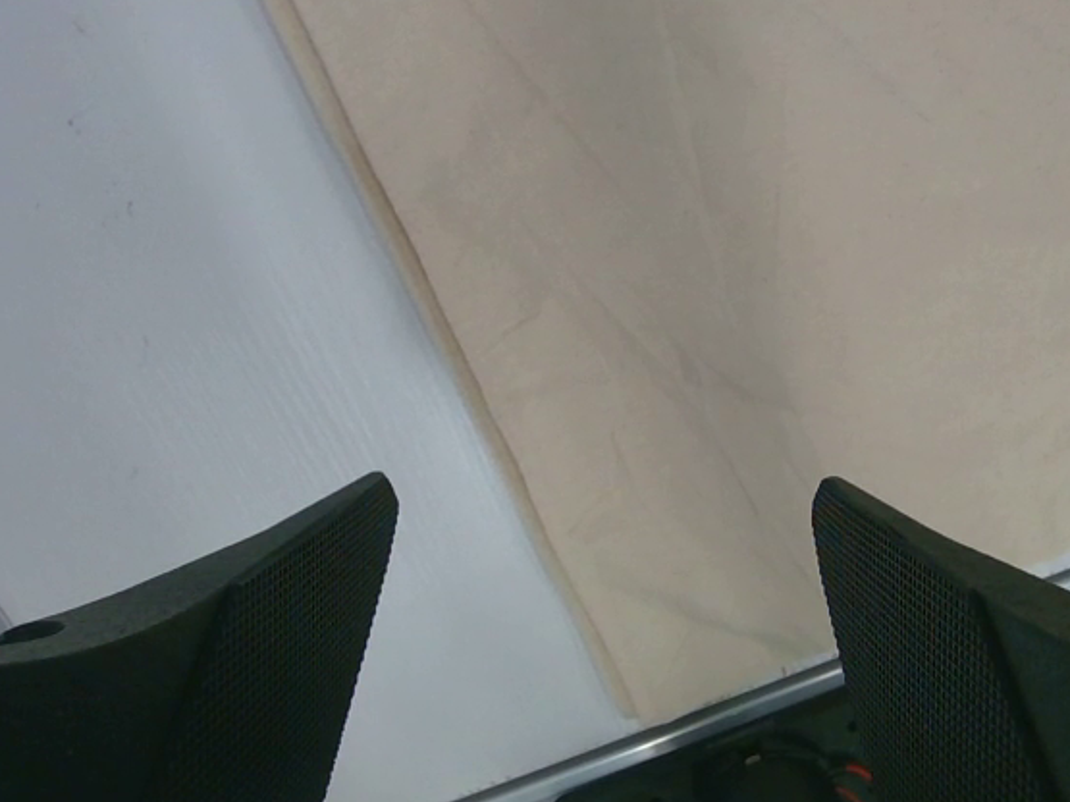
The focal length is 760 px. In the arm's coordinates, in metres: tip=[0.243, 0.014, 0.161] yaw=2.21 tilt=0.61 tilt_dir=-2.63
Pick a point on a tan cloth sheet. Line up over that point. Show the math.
Tan cloth sheet: pixel (774, 209)
Going straight down, the gripper lands at: (574, 351)
Gap right in the image ≈ 0.076 m
Gap up in the image ≈ 0.054 m
Image right, in the arm's axes = (cos(yaw), sin(yaw)) = (cos(2.21), sin(2.21)) = (-0.597, 0.803)
Image up, in the arm's axes = (-sin(yaw), cos(yaw)) = (-0.803, -0.597)
Move = gap right × image right + gap up × image up = 0.076 × (-0.597, 0.803) + 0.054 × (-0.803, -0.597) = (-0.089, 0.029) m
Target = tip + move = (0.243, 0.014) + (-0.089, 0.029) = (0.154, 0.043) m
Length of the move = √((-0.089)² + 0.029²) = 0.094 m
Lined up already (within 0.02 m)? 0.094 ≥ 0.02, so no
